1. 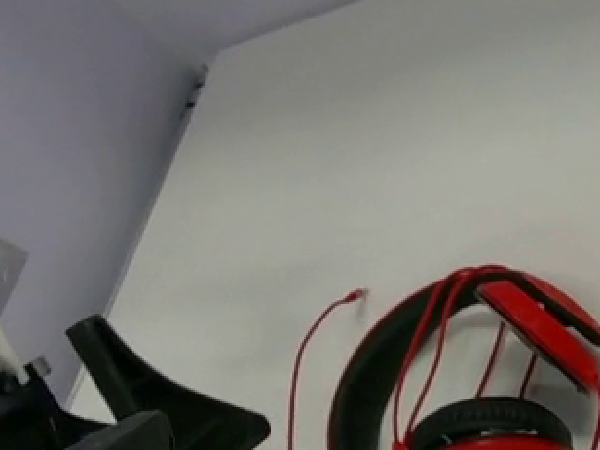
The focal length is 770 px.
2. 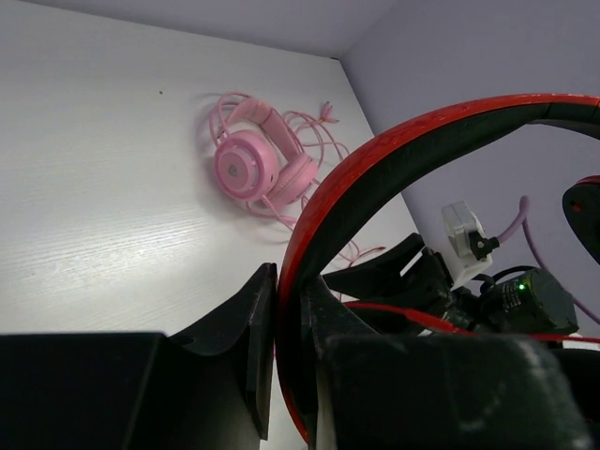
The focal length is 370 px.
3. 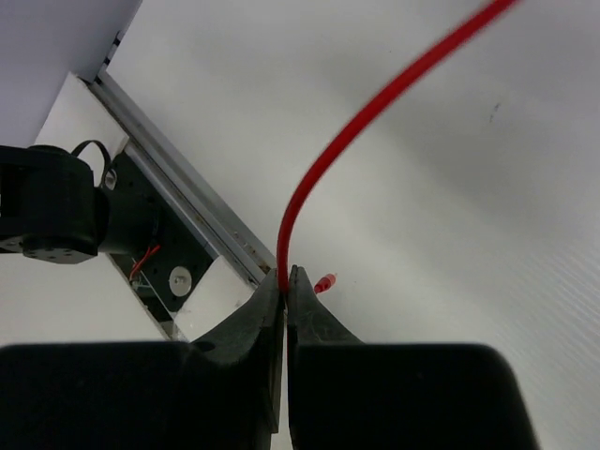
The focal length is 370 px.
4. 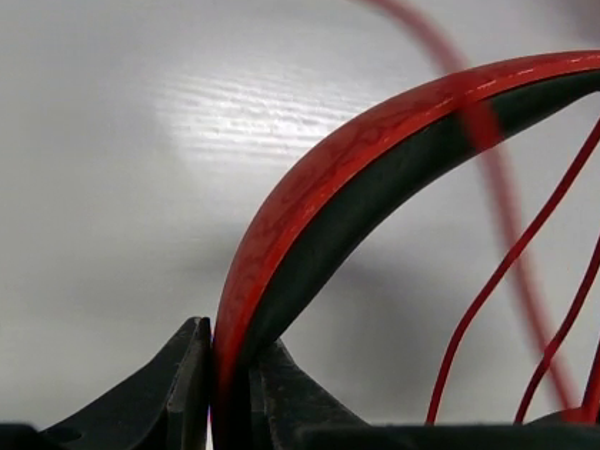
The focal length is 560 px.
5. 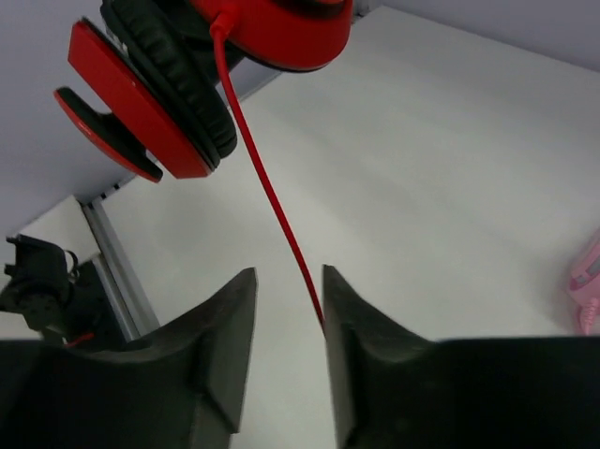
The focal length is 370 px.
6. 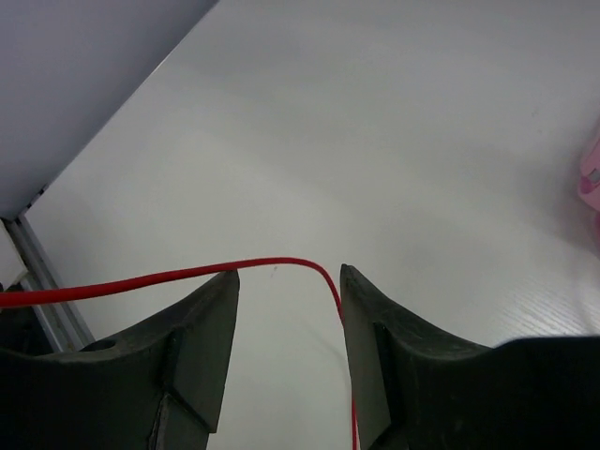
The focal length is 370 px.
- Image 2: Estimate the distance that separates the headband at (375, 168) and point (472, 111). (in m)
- 0.033 meters.
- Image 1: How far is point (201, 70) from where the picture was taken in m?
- 1.024 meters.
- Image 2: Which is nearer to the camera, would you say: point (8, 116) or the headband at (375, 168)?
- The headband at (375, 168).
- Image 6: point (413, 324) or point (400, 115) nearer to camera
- Point (413, 324).
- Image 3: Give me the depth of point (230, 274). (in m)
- 0.333 meters.
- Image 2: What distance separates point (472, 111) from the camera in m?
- 0.107 meters.
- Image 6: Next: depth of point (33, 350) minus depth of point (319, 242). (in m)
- 0.073 meters.
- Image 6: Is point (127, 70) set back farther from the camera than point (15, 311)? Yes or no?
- Yes.
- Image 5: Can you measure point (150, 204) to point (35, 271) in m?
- 0.228 meters.
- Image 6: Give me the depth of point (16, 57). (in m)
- 0.529 meters.
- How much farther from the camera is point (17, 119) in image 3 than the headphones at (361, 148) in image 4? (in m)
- 0.397 meters.
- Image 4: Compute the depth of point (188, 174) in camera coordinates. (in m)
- 0.237 meters.
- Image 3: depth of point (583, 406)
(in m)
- 0.204 meters.
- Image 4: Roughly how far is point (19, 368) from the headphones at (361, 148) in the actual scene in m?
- 0.176 meters.
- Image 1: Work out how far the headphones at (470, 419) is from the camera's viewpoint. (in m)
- 0.371 meters.
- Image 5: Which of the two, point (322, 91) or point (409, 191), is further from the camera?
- Point (322, 91).
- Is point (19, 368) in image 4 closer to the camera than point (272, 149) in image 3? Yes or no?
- Yes.
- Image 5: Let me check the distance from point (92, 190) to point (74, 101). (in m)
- 0.623 meters.
